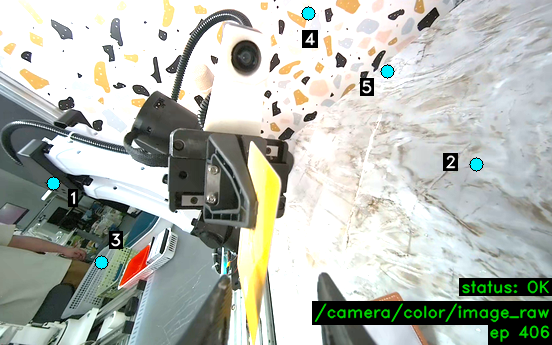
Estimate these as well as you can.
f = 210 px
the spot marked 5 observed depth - 21 inches
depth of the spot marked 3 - 45 inches
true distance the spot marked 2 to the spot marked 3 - 62 inches
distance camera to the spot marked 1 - 12 inches
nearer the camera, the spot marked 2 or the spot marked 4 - The spot marked 2
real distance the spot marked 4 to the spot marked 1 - 24 inches
